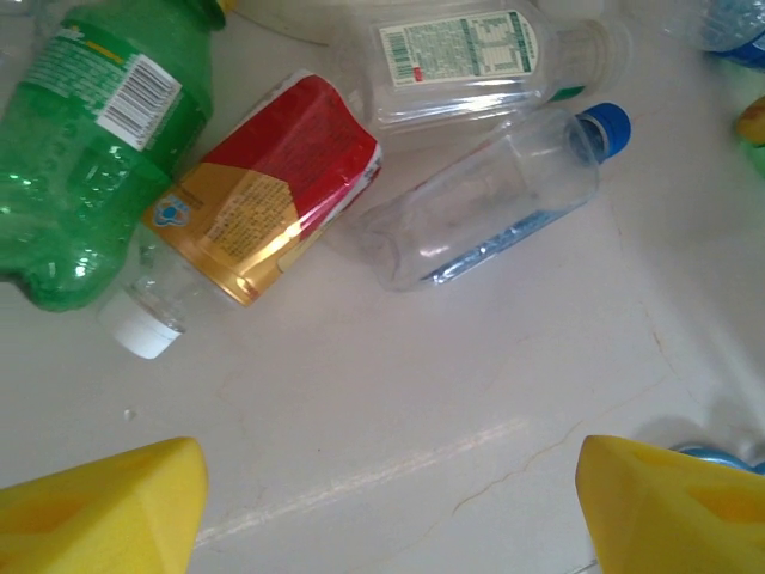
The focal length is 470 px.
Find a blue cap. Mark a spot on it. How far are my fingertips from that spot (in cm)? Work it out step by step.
Where the fingertips would meet: at (391, 461), depth ≈ 9.4 cm
Blue cap: at (610, 118), depth ≈ 25.2 cm
Ahead = object depth - fingertip depth = 25.2 - 9.4 = 15.8 cm
Right of the fingertips ≈ 12.1 cm
Down from the fingertips ≈ -12.5 cm
Total distance = √(ahead² + right² + down²) = √(15.8² + 12.1² + (-12.5)²) = 23.5 cm
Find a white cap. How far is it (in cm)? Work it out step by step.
Pixel: (136, 329)
Opposite edges: (106, 305), (165, 349)
Apparent span = √((165 - 106)² + (349 - 305)²) = 74 px
Actual span ≈ 2.8 cm
Distance = focal length × actual span / apparent span = 470 × 2.8 / 74 = 17.8 cm
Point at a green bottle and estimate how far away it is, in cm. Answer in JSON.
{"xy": [110, 108], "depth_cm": 16.6}
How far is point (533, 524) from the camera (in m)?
0.273
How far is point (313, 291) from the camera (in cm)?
24.3
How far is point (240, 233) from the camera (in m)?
0.179
